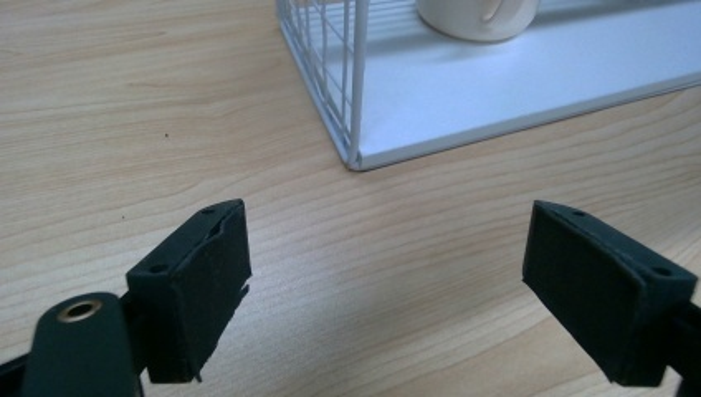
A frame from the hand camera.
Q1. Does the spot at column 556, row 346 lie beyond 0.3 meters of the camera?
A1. No

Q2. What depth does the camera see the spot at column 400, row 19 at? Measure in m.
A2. I'd say 0.253 meters.

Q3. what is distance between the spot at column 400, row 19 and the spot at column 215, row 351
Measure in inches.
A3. Roughly 9.3 inches.

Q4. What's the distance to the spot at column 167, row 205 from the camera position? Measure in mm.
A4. About 175 millimeters.

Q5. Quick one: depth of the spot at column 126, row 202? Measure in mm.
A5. The spot at column 126, row 202 sits about 175 millimeters away.

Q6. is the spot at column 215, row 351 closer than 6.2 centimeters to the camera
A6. No

